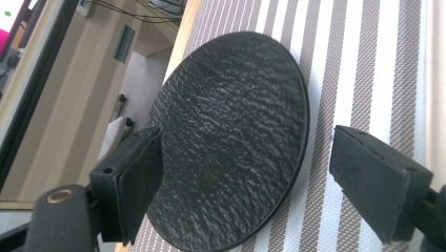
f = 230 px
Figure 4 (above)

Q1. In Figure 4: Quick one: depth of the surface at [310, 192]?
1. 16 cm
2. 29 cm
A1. 1

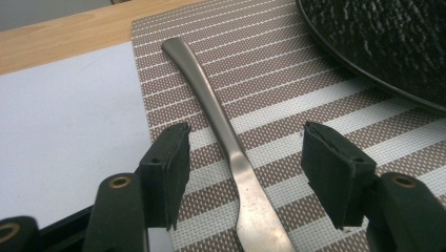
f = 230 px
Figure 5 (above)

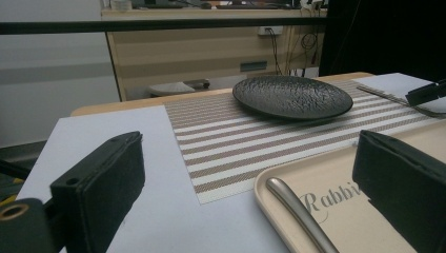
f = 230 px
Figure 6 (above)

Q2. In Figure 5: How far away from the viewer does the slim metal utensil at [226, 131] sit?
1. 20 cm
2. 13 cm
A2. 2

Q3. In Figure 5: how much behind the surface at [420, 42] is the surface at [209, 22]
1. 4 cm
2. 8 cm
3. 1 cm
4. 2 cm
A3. 1

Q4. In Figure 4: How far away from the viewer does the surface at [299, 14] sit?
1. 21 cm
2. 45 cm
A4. 1

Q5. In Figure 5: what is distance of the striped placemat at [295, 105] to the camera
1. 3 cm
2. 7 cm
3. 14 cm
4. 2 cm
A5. 3

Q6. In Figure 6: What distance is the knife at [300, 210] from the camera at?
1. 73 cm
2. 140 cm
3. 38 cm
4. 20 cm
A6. 4

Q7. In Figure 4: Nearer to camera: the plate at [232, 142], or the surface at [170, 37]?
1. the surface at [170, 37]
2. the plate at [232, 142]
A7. 2

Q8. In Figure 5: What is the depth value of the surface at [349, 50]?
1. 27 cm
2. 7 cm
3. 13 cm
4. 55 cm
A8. 3

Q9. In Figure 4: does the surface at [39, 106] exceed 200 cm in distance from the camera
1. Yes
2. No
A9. 2

